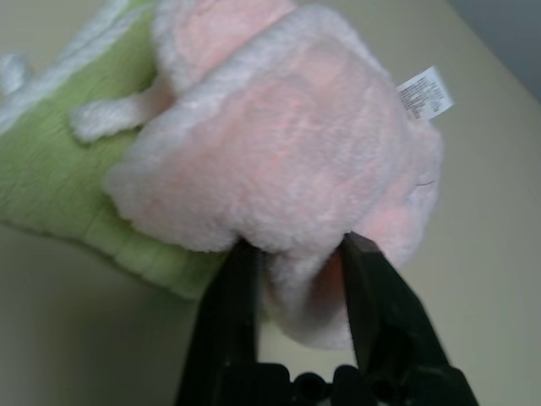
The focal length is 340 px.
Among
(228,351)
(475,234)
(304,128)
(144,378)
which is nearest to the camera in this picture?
(228,351)

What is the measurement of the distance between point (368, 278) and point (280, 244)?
27mm

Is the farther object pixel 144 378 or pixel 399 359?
pixel 144 378

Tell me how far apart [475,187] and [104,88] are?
0.466 metres

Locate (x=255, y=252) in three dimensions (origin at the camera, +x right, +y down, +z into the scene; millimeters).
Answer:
(-5, 13, 99)

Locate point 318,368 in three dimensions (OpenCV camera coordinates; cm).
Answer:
(2.8, 9.4, 19.6)

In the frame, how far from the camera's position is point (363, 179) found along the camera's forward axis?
107mm

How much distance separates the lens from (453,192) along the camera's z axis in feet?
1.310

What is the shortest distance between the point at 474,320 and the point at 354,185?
0.285 meters

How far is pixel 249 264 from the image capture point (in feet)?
0.304

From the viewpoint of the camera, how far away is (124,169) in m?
0.097

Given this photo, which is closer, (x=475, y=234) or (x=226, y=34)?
(x=226, y=34)

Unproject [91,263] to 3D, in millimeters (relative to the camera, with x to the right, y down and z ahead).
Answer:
(-81, 25, 149)

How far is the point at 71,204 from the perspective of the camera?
0.427ft

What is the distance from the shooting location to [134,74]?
0.144 meters

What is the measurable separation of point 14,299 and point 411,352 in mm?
143

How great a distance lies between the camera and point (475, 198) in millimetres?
433

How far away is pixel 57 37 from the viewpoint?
5.45 inches

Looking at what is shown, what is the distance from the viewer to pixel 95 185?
0.133 metres

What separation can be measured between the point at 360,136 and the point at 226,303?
6.5cm

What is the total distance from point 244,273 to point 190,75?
0.064 metres

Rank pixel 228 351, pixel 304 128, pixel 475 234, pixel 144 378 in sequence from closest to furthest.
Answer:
pixel 228 351, pixel 304 128, pixel 144 378, pixel 475 234
